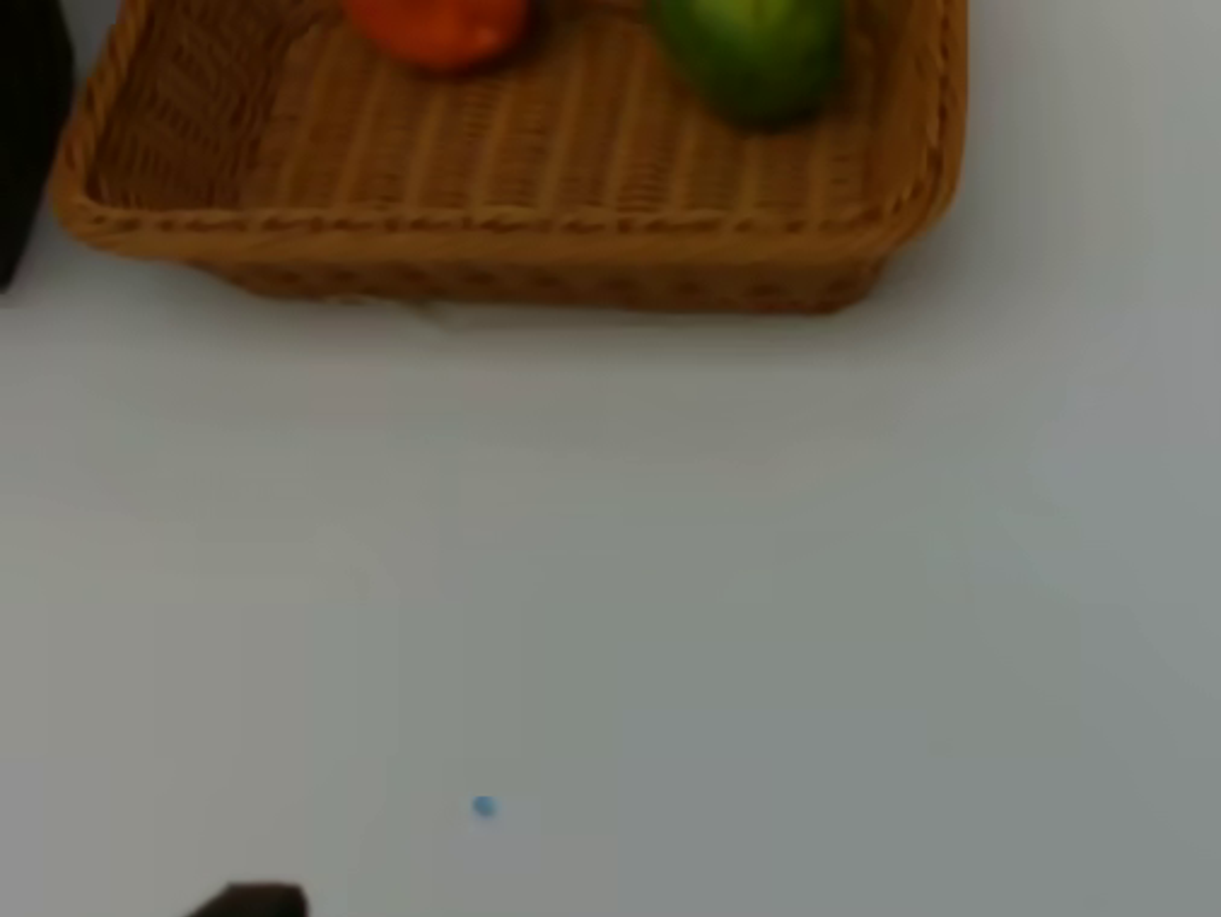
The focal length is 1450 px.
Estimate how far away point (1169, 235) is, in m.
0.509
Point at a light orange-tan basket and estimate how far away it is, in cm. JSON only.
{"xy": [244, 143], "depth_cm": 54.9}
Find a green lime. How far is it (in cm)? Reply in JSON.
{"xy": [758, 47], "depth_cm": 49.6}
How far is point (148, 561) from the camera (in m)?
0.482
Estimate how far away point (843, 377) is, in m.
0.492
